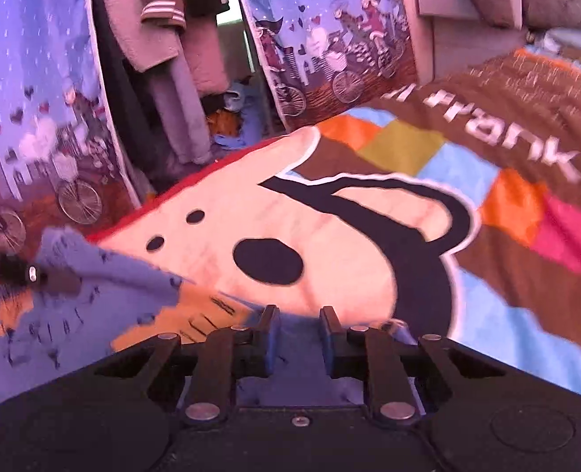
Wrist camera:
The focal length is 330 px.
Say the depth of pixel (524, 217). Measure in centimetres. 21.6 cm
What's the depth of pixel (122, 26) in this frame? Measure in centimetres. 51.8 cm
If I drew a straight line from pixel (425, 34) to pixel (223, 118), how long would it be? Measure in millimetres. 899 mm
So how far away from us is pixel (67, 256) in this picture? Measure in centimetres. 18.4 cm
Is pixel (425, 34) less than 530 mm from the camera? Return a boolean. false
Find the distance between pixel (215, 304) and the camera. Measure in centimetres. 15.4 cm
